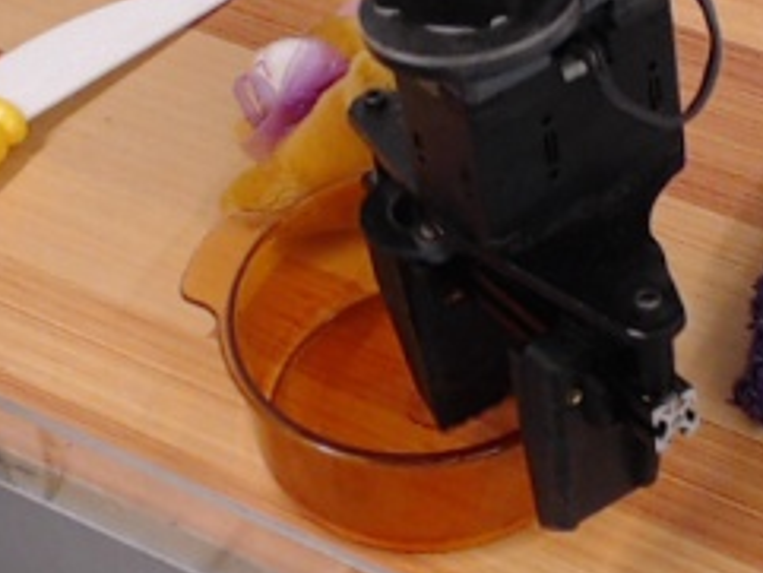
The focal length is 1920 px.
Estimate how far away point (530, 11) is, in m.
0.33
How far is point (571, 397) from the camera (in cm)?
35.3
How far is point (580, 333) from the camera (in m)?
0.35
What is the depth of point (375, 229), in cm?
39.2
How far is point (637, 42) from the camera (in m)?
0.35
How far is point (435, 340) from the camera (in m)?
0.41
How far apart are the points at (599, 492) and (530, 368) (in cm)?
4.3
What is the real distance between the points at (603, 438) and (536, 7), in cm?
9.2
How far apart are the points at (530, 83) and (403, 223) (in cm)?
6.1
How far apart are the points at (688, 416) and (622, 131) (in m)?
0.05
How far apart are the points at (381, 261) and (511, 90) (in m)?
0.07
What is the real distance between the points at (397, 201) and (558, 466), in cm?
6.7
